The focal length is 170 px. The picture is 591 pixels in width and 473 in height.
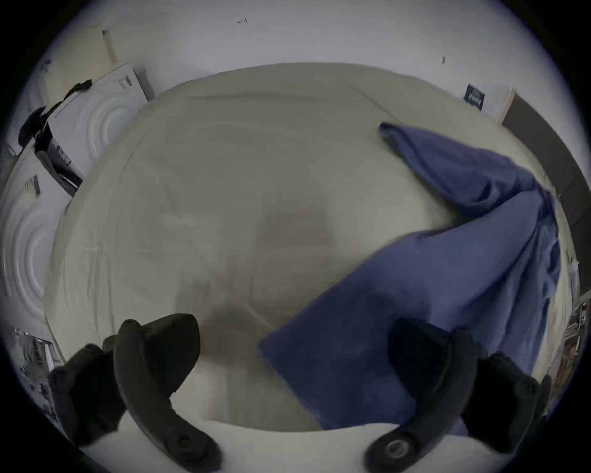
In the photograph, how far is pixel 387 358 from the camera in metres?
0.072

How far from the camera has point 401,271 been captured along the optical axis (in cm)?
8.7

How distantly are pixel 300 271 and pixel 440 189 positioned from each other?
133mm

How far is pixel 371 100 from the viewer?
0.199 m

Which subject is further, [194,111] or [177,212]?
[194,111]

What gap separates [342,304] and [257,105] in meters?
0.256

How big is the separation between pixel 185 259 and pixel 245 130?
0.479 ft

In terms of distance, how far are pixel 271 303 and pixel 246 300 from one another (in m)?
0.014

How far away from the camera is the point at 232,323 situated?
81mm

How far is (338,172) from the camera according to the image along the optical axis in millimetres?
123

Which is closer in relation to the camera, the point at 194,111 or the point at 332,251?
the point at 332,251

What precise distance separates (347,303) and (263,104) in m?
0.255

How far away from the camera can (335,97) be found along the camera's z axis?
20.0 centimetres

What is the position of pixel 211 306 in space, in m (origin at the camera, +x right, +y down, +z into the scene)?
(-0.047, 0.039, 0.086)

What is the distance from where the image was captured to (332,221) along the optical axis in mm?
104

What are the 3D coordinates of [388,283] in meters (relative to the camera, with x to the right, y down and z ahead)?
(0.051, 0.025, 0.085)

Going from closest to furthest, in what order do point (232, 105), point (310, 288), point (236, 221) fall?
point (310, 288)
point (236, 221)
point (232, 105)

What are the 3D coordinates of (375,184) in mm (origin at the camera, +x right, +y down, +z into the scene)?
(58, -39, 116)

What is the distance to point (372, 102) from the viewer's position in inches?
7.62

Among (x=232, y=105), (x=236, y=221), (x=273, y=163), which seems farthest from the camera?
(x=232, y=105)

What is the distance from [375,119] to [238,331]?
244 mm

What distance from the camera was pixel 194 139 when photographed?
0.167 m

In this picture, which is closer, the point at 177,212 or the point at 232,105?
the point at 177,212
